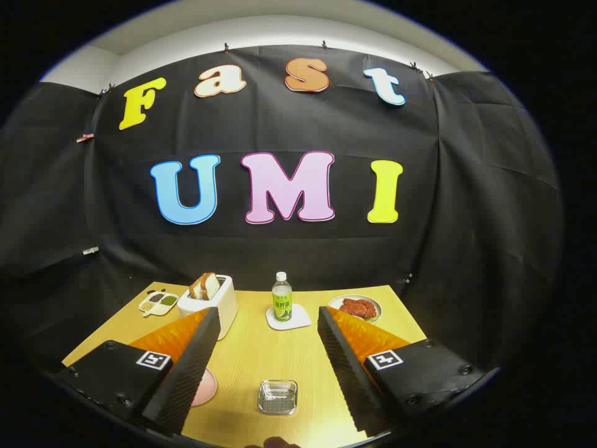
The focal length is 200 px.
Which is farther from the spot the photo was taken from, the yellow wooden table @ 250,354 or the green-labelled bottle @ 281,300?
green-labelled bottle
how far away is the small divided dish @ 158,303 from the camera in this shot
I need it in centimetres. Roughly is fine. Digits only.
63
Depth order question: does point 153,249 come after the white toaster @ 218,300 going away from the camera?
yep
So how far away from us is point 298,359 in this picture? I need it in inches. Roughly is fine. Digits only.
17
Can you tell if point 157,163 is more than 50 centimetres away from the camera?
yep
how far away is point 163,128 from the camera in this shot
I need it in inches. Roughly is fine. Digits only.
27
